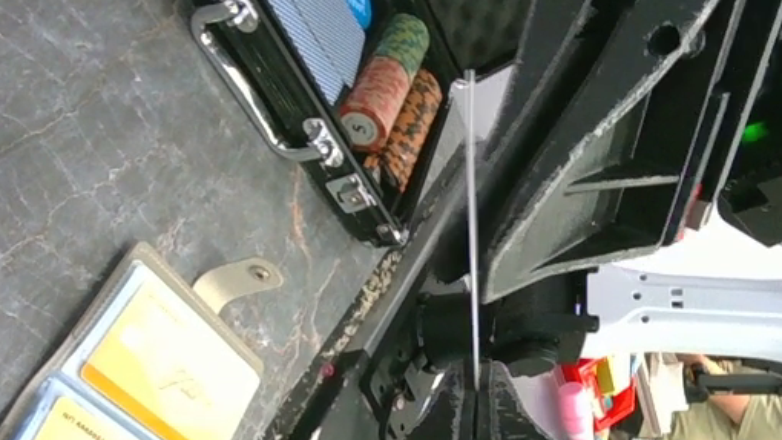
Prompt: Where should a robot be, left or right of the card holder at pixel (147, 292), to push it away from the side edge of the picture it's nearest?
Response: left

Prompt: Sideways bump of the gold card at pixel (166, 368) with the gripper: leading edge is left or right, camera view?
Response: left

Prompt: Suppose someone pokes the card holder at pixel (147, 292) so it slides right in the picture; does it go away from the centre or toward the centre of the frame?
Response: toward the centre

